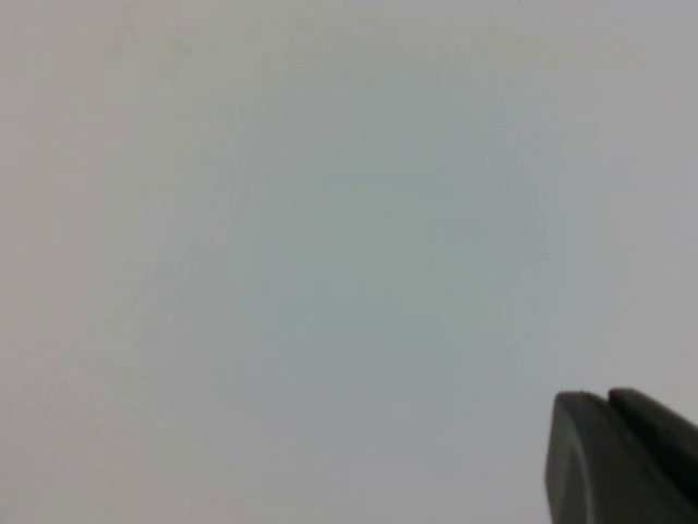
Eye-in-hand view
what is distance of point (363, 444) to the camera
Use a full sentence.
Looking through the camera, point (363, 444) is about 48 cm away.

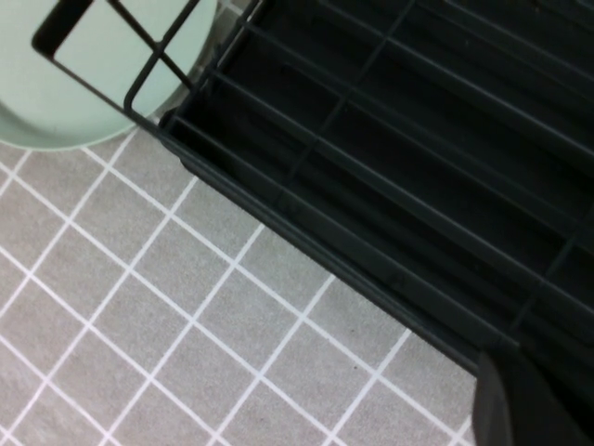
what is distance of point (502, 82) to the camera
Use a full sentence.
Looking through the camera, point (502, 82) is about 29 cm away.

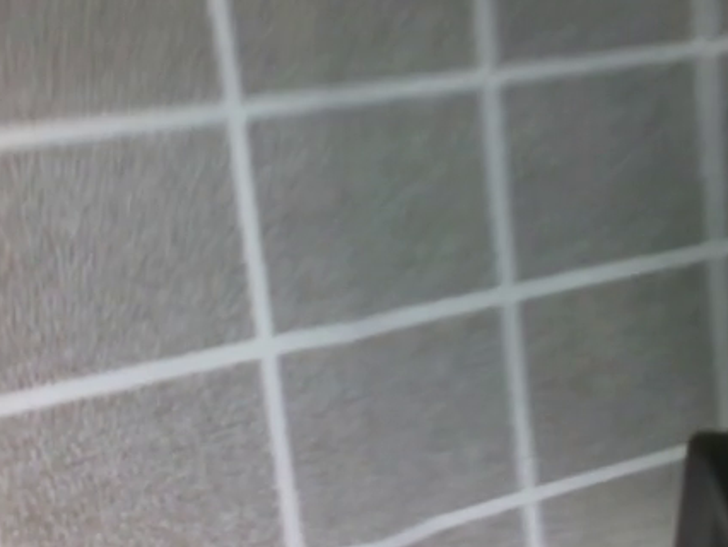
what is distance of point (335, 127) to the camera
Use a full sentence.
Looking through the camera, point (335, 127) is about 20 cm away.

